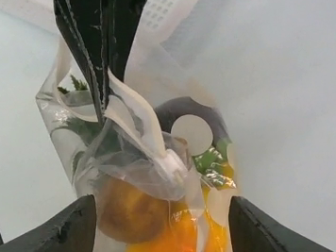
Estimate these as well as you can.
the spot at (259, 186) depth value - 443 mm.
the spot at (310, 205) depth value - 439 mm.
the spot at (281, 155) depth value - 465 mm.
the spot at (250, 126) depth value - 479 mm.
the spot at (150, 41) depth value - 432 mm.
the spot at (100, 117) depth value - 240 mm.
